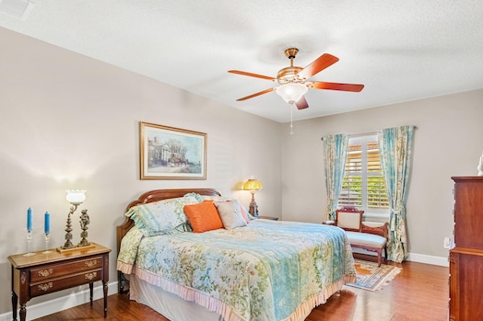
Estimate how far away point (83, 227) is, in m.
2.764
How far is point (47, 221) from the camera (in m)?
2.514
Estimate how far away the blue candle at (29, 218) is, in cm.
241.2
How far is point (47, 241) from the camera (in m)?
2.642
